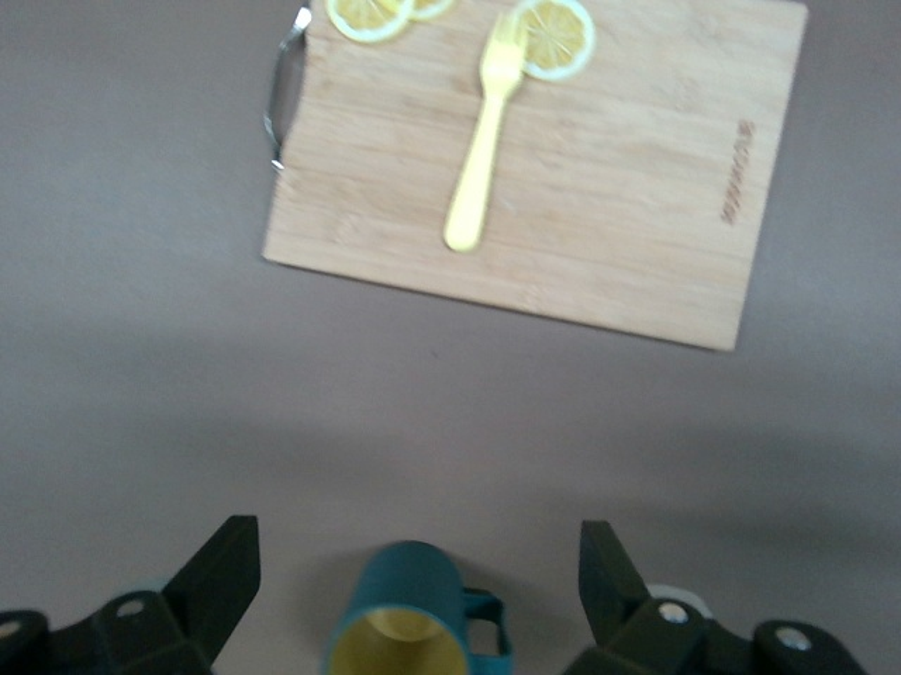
**What's the distance from the claw tips to the cup at (410, 625)? Reply in plain English.**
The cup at (410, 625) lies roughly 26 cm from the fingertips.

